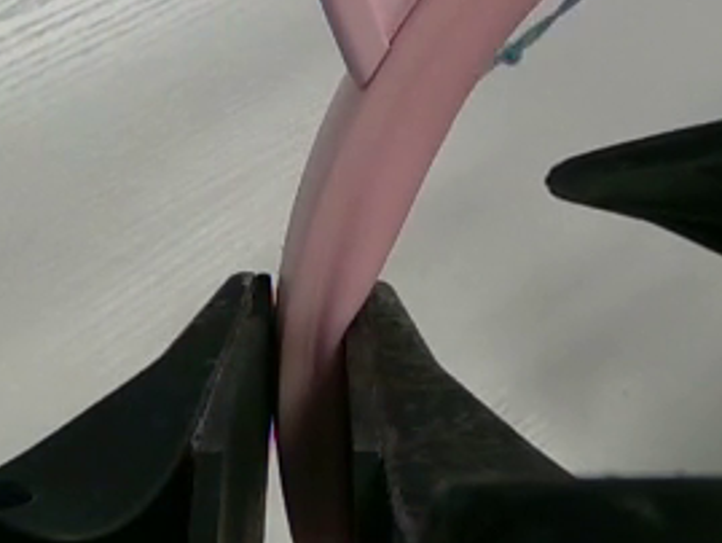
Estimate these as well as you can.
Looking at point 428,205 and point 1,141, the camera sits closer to point 1,141.
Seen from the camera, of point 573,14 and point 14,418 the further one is point 573,14.
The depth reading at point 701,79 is 542 millimeters.
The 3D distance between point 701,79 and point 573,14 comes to 82 millimeters.
